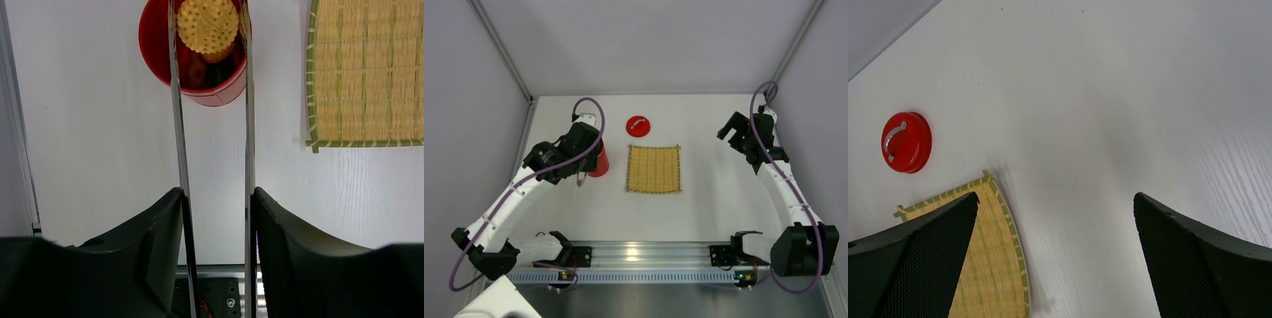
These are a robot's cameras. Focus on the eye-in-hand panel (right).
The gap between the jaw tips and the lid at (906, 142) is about 0.387m.
